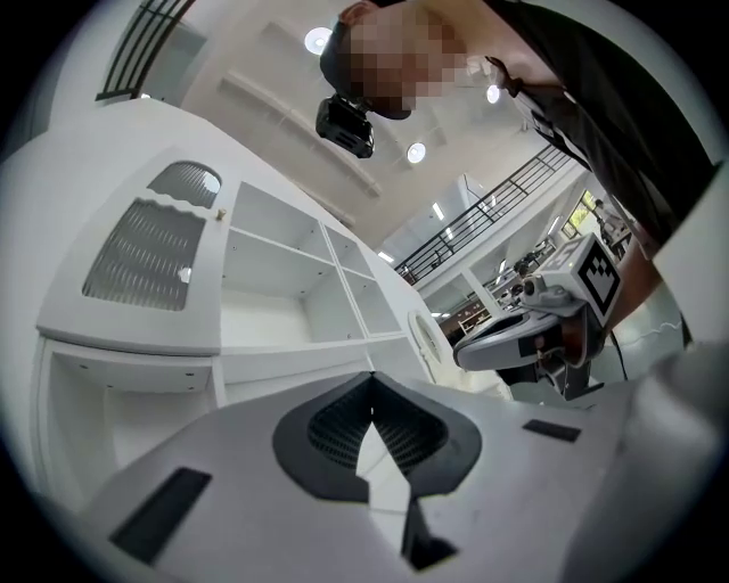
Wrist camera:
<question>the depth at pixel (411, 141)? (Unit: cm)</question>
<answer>Roughly 378.9 centimetres from the viewpoint.</answer>
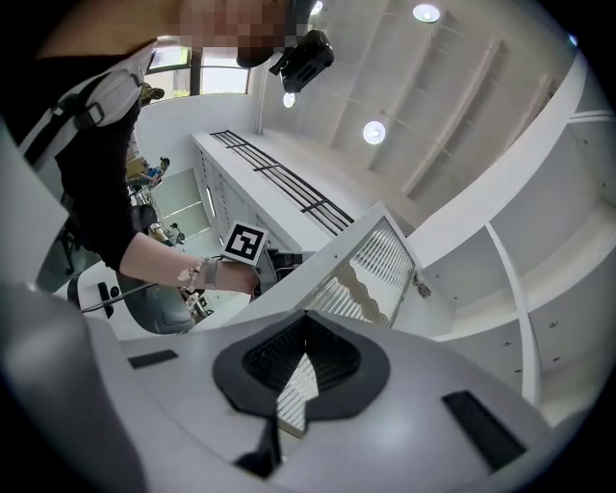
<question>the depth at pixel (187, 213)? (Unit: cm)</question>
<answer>Roughly 457.2 centimetres from the viewpoint.</answer>
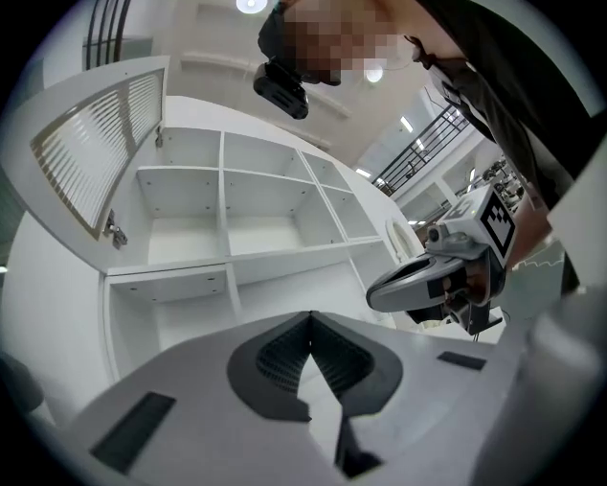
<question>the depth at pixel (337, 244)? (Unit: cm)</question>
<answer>Roughly 49.7 centimetres from the viewpoint.</answer>
